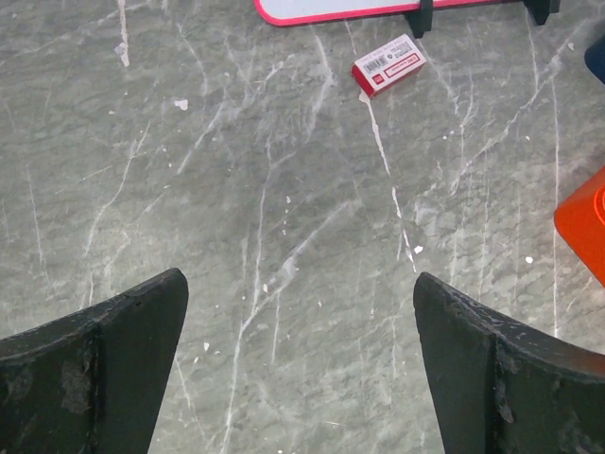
Input: What's the 3D distance pixel (528, 337) to pixel (233, 108)? (in centimetres)
Output: 35.4
Input: closer one? pixel (528, 337) / pixel (266, 323)
Output: pixel (528, 337)
Input: Now determine: pixel (263, 157) or pixel (465, 420), which is farther from the camera?
Output: pixel (263, 157)
Input: Say which is more distant from the camera: pixel (36, 312) or pixel (233, 108).
Output: pixel (233, 108)
Input: depth of pixel (541, 28)
(in centimetres)
Output: 45.8
Input: Could you tell me how far apart pixel (266, 323) and pixel (465, 420) really are? (in centimetres)
Output: 26.1
